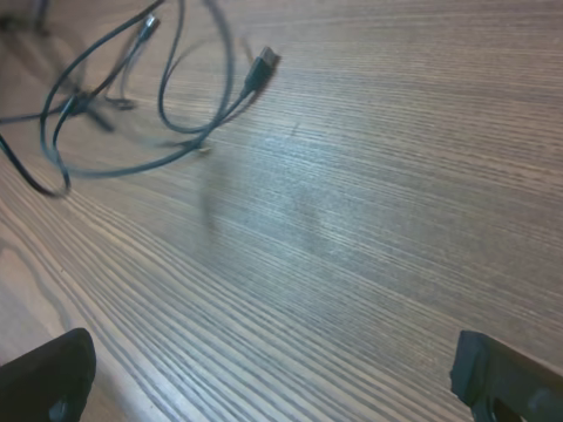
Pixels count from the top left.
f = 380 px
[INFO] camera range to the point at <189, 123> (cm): 38
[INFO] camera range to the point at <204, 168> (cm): 35
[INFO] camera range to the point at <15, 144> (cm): 59
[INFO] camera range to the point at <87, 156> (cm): 46
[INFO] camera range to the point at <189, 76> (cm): 40
